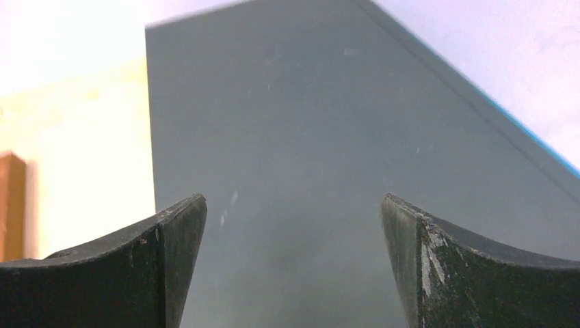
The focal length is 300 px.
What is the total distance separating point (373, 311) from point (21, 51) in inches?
21.57

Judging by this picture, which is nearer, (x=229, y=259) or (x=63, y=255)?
(x=63, y=255)

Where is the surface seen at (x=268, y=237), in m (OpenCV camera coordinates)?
(-0.018, 0.046, 0.200)

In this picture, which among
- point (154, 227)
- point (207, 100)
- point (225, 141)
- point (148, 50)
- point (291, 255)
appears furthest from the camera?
point (148, 50)

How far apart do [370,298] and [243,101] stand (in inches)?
8.03

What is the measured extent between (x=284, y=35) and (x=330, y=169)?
0.666ft

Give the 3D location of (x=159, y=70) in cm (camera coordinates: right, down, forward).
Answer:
(-15.3, -11.1, 33.2)

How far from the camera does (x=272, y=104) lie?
279 mm

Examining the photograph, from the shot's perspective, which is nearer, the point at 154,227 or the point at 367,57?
the point at 154,227

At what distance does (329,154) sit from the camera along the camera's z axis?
0.238 m

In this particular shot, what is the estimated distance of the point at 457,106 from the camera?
252 millimetres

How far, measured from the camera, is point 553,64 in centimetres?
22.9

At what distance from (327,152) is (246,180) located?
0.224ft

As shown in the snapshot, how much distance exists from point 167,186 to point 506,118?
0.278m

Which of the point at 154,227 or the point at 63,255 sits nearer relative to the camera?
the point at 63,255

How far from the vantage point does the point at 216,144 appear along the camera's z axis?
0.256 m

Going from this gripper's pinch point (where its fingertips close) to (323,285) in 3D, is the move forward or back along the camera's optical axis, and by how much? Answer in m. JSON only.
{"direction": "forward", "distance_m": 0.029}

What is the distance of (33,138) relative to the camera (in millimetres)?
353

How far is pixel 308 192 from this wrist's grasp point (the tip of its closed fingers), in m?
0.070

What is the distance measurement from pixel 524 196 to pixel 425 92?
11.7 centimetres

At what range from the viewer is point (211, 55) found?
0.341 metres

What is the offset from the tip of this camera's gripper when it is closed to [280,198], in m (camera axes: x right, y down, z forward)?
(-0.009, 0.006, 0.068)

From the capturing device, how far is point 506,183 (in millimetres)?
205

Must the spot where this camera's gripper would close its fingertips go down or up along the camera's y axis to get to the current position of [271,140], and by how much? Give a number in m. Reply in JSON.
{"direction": "up", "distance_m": 0.039}

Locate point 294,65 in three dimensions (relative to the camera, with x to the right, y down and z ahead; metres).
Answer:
(-0.001, -0.108, 0.311)

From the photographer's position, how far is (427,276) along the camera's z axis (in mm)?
98

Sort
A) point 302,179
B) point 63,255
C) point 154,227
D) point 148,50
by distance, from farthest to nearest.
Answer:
point 148,50 → point 302,179 → point 154,227 → point 63,255
